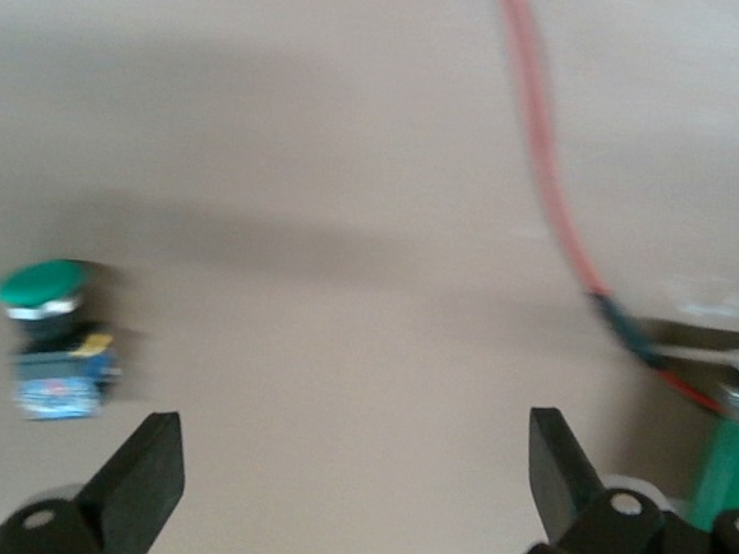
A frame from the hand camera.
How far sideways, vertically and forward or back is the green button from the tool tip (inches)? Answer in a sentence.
My fingers reach the green button once I move 6.6 inches left, 0.4 inches up and 4.9 inches forward.
